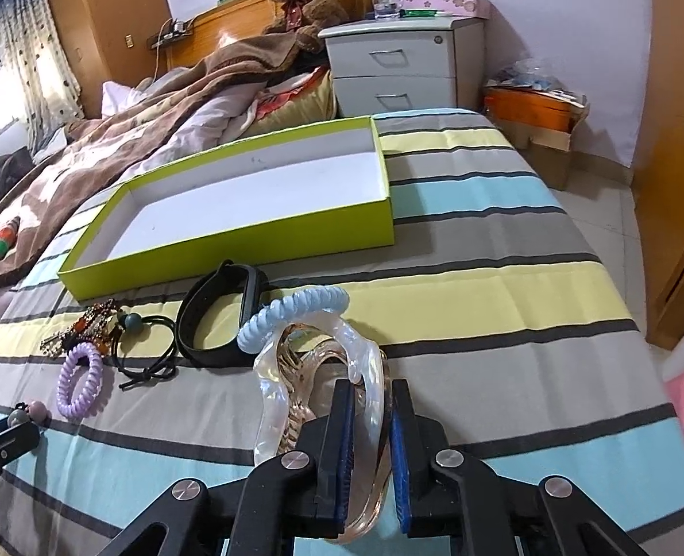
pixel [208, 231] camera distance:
10.7 inches.
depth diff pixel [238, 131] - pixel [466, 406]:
28.0 inches.
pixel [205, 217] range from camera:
11.4 inches.
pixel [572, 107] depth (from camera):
33.7 inches.
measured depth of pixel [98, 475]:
5.4 inches.
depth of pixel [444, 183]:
10.2 inches.
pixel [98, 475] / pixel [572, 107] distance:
51.3 inches.
